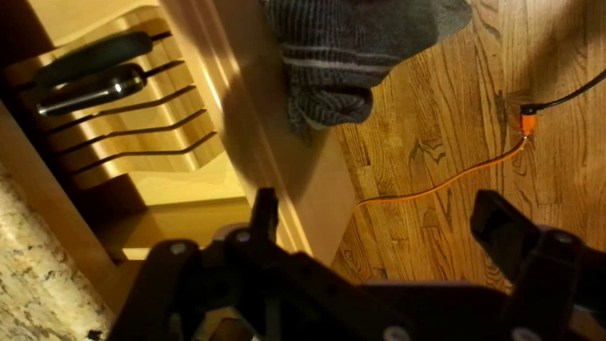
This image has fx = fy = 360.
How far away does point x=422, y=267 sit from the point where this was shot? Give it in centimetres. 133.9 cm from the camera.
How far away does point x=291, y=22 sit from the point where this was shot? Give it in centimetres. 21.8 cm from the camera.
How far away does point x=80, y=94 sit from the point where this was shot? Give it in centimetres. 28.4 cm from the camera.
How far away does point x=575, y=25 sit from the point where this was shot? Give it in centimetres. 82.4 cm from the camera.
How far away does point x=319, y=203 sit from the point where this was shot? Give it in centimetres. 27.7 cm from the camera.
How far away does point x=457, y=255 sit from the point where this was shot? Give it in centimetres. 125.8 cm from the camera.
